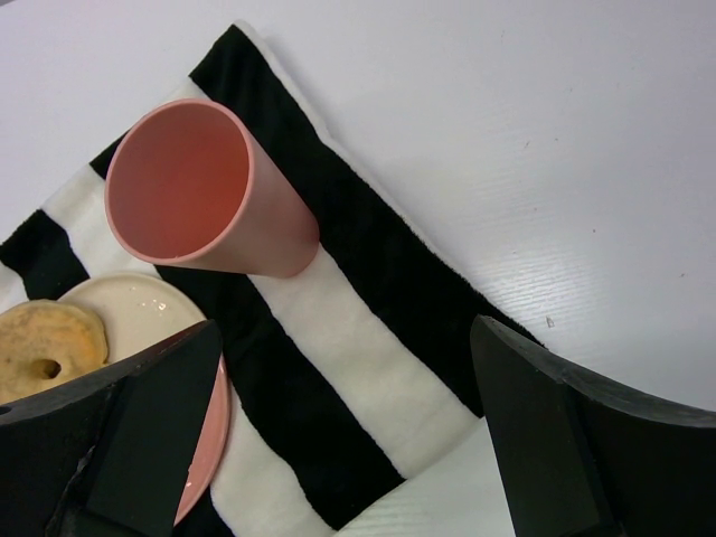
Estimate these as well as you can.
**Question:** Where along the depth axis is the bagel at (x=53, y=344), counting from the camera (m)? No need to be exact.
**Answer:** The camera is 0.33m from the bagel at (x=53, y=344).

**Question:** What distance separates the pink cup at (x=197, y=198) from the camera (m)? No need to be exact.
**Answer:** Looks like 0.28m.

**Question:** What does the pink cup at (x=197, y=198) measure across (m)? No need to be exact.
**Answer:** Roughly 0.10m.

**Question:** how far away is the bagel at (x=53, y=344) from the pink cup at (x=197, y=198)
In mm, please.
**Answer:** Around 175mm, point to point.

